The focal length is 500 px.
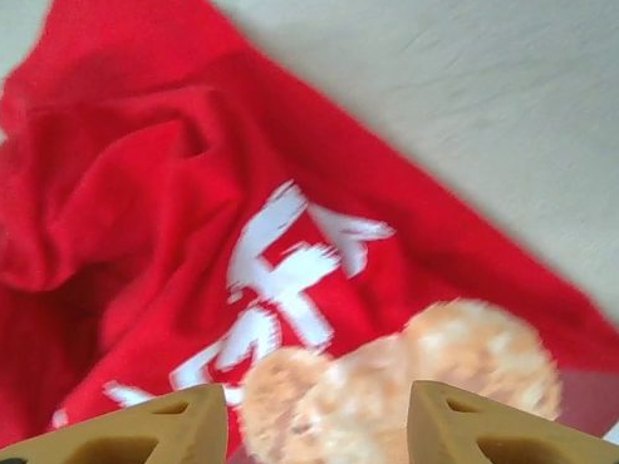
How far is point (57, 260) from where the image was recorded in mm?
188

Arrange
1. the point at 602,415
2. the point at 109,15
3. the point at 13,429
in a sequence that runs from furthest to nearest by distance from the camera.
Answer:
the point at 109,15 > the point at 13,429 > the point at 602,415

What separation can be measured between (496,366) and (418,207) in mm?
58

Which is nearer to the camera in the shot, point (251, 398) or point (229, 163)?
point (229, 163)

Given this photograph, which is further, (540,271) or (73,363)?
(73,363)

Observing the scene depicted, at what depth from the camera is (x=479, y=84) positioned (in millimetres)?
171

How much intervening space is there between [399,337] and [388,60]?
10.3 centimetres

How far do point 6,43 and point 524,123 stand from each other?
0.29 meters

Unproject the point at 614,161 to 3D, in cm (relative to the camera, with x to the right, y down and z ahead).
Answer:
(9.7, -2.3, 15.4)

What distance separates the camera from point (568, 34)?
15.7 centimetres

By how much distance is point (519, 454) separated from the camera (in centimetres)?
7.3

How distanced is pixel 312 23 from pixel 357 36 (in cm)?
2.1

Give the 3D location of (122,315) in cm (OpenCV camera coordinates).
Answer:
(-6.7, 3.0, 17.8)

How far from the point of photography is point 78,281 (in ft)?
0.69

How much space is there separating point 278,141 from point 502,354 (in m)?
0.11

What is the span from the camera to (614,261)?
0.514 ft

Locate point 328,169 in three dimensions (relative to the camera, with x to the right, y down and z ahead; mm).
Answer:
(7, -24, 187)

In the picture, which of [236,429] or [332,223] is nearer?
[332,223]

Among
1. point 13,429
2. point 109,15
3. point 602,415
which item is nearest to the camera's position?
point 602,415

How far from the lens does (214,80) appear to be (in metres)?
0.21

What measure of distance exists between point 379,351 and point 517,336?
1.93 inches

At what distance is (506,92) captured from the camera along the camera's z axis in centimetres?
16.7

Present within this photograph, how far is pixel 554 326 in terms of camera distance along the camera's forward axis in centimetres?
15.5
